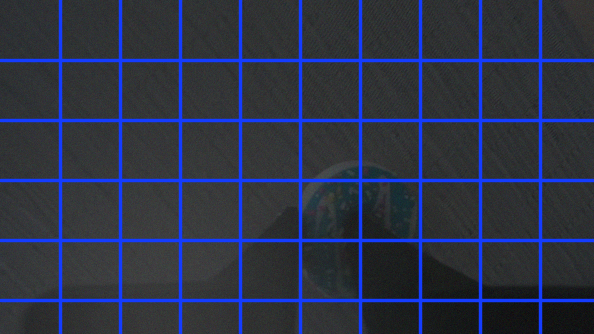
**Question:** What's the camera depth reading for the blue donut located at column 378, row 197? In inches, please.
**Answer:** Depth: 4.1 inches.

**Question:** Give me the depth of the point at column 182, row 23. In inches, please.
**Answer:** Roughly 4.2 inches from the viewpoint.

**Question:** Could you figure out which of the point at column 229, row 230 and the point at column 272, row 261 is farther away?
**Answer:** My answer is the point at column 229, row 230.

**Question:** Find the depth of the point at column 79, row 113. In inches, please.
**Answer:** Depth: 4.0 inches.

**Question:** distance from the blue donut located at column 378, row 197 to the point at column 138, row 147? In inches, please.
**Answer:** It comes to 3.4 inches.

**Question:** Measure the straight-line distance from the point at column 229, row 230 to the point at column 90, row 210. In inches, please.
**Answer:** About 1.9 inches, straight-line.

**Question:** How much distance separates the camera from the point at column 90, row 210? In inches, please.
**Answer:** 4.0 inches or so.

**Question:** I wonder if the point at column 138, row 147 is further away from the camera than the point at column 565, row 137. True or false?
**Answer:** false

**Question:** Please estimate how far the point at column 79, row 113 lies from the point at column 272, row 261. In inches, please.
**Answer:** That's roughly 3.4 inches.

